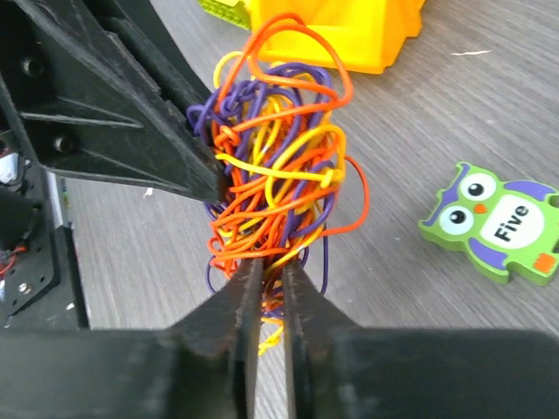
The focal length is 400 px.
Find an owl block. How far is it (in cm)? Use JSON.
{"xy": [495, 220], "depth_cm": 20.9}
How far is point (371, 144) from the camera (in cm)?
28.6
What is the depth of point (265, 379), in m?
0.25
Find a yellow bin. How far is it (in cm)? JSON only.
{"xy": [367, 26], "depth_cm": 26.6}
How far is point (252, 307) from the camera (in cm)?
9.7
